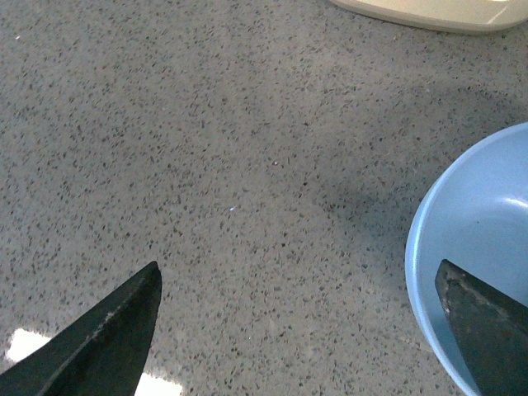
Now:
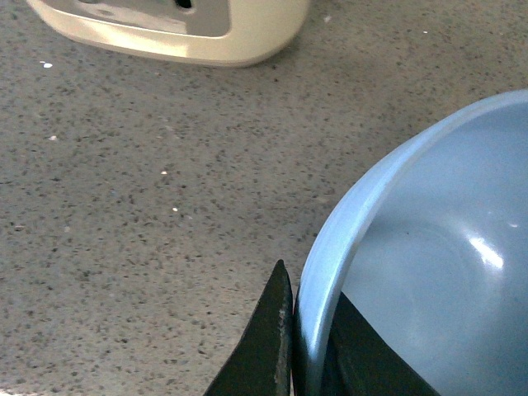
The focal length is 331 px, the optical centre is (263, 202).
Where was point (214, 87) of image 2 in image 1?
[447, 52]
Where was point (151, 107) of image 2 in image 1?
[389, 67]
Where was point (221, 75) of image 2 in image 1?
[453, 42]
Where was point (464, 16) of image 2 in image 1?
out of view
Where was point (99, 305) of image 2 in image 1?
[345, 232]
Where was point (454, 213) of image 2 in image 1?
out of view
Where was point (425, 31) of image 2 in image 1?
out of view
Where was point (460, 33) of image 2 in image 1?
out of view
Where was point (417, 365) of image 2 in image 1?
out of view
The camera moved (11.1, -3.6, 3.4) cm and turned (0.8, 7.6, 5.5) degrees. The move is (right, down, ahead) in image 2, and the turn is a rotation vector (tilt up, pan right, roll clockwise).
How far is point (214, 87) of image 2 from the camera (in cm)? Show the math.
Match in image 1: (447, 52)
Lens distortion: small
With the camera's turn undone = (447, 52) rotated by (-0.8, -7.6, -5.5) degrees = (379, 52)
Parallax in x = 379 − 214 = 165 px
Pixels from centre = 379 − 263 = 116 px
Depth = (focal length × move right − pixels from centre × move ahead) / parallax = (331 × 11.1 − 116 × 3.4) / 165 = (3674.1 − 394.4) / 165 = 3279.7 / 165 = 19.9 cm
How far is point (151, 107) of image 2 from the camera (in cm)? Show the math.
Match in image 1: (389, 67)
Lens distortion: small
With the camera's turn undone = (389, 67) rotated by (-0.8, -7.6, -5.5) degrees = (328, 68)
Parallax in x = 328 − 151 = 177 px
Pixels from centre = 328 − 263 = 65 px
Depth = (focal length × move right − pixels from centre × move ahead) / parallax = (331 × 11.1 − 65 × 3.4) / 177 = (3674.1 − 221) / 177 = 3453.1 / 177 = 19.5 cm
